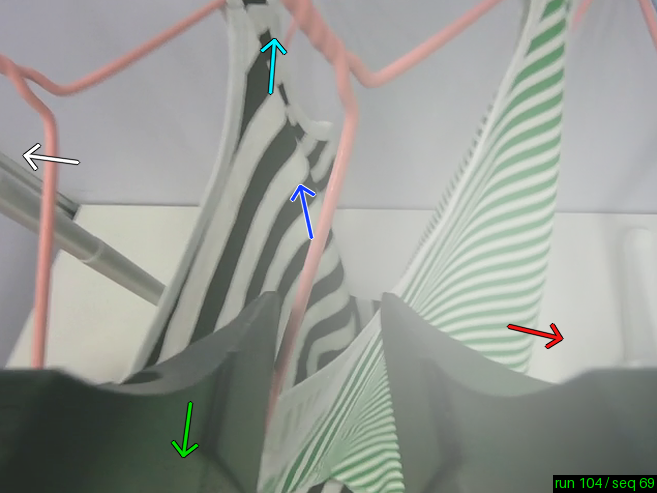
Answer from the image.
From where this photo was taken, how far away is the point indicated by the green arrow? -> roughly 6.0 centimetres
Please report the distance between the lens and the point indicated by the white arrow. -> roughly 59.5 centimetres
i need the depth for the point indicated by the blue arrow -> roughly 29.4 centimetres
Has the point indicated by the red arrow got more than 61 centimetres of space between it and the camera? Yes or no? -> no
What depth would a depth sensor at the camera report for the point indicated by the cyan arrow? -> roughly 25.5 centimetres
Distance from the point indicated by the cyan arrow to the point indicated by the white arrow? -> roughly 53.3 centimetres
